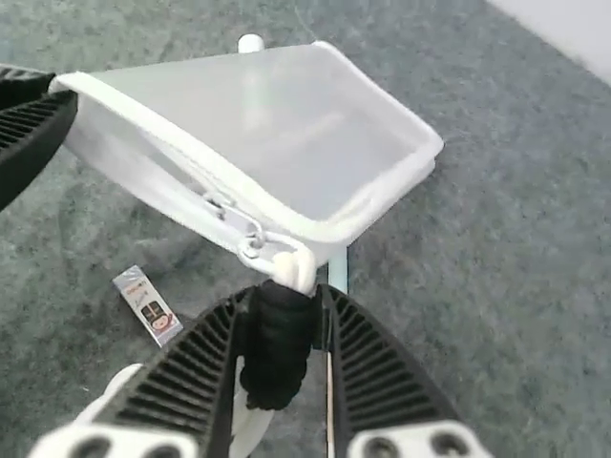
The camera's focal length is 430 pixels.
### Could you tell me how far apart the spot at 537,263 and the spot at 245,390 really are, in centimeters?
Around 24.2cm

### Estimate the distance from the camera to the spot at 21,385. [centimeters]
Around 23.4cm

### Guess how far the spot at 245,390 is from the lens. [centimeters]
Around 13.5cm

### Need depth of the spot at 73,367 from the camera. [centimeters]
Around 24.1cm

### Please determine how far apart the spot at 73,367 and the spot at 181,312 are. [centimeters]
Around 6.4cm

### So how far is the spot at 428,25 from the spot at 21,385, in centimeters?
Around 39.0cm

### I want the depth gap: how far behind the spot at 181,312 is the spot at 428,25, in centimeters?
Around 11.2cm

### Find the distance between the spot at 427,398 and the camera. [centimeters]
Around 8.7cm

